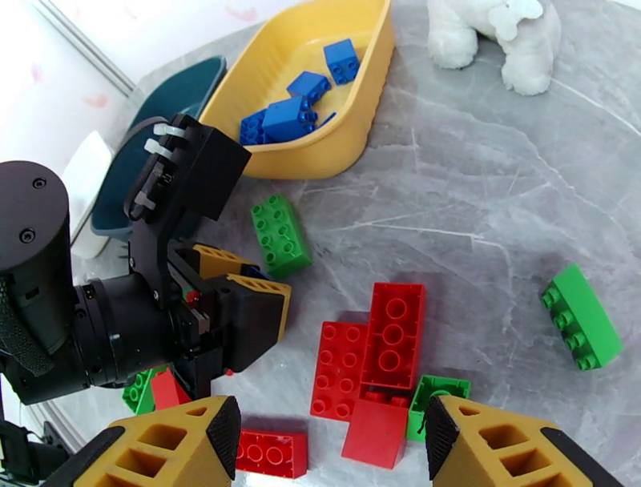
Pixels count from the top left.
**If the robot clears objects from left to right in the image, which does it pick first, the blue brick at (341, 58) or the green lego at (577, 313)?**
The blue brick.

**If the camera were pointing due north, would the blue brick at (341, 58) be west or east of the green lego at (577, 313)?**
West.

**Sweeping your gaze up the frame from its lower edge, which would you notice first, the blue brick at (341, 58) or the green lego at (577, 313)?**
The green lego.

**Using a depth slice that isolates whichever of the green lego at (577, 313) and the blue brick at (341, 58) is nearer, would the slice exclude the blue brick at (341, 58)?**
Yes.

